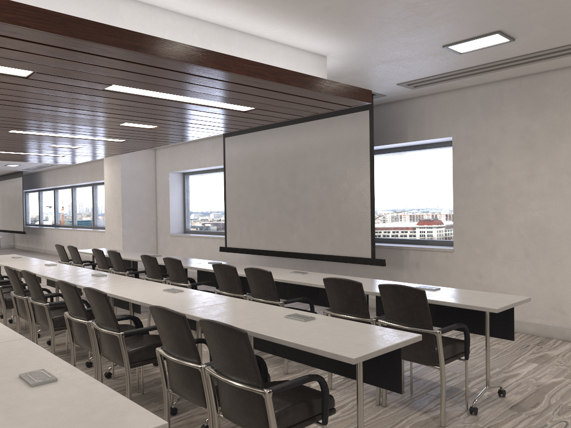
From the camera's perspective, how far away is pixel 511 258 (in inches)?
226

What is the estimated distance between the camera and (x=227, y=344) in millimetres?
2329

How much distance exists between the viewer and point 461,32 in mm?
4170

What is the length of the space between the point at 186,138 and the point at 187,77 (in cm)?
323

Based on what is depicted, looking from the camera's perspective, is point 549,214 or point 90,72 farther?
point 549,214

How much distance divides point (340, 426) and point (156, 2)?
3183mm

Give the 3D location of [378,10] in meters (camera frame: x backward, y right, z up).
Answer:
(-3.68, 0.69, 1.51)

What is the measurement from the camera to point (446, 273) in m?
6.35

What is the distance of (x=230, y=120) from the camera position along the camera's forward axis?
556 cm

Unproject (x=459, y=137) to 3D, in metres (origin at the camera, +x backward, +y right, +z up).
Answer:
(-6.19, 2.17, 0.95)

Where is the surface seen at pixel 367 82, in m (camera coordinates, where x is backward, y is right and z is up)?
(-5.78, 0.95, 1.54)

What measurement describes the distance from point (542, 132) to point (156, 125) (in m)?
4.35

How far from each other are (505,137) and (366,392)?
3524 mm

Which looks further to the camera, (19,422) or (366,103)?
(366,103)

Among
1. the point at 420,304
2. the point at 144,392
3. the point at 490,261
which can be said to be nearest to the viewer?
the point at 420,304

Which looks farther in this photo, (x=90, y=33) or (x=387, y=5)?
(x=387, y=5)

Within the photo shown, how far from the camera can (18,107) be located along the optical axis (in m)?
4.67

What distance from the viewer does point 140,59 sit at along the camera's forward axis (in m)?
3.25

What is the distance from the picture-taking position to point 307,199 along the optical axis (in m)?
7.25

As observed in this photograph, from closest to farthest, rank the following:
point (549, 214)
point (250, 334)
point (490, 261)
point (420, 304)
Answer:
point (250, 334), point (420, 304), point (549, 214), point (490, 261)

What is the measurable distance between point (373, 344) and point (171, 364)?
1.19m

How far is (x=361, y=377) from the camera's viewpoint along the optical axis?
8.50 feet

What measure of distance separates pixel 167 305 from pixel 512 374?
2996 millimetres
